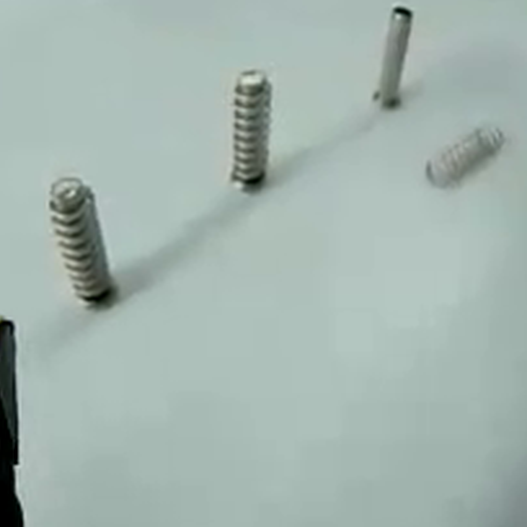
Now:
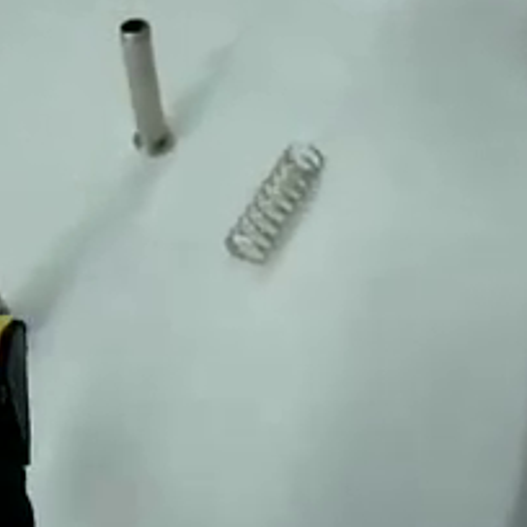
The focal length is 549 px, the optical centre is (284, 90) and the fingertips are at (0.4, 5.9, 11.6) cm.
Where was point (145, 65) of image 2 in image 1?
[402, 43]
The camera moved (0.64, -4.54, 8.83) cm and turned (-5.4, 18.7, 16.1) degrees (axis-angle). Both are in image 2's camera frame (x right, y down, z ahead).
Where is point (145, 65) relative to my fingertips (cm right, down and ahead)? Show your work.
Same point in image 1: (402, 43)
Lens distortion: small
Without the rotation = (402, 43) rotated by (5.4, -18.7, -16.1) degrees = (198, -15)
Parallax in y = -15 − 65 = -80 px
Pixels from centre = -15 − 90 = -105 px
Depth = (focal length × move down − pixels from centre × move ahead) ÷ parallax = (549 × (-4.54) − (-105) × 8.83) ÷ (-80) = (-2492.46 − (-927.15)) ÷ (-80) = -1565.31 ÷ (-80) = 19.6 cm
Right of the camera ≈ -5.1 cm
Down from the camera ≈ -0.9 cm
From the fingertips = (right, down, depth) − fingertips = (-5.1, -0.9, 19.6) − (0.4, 5.9, 11.6) = (-5.5, -6.8, 8.0) cm
Would closing now pinch that exact spot? no
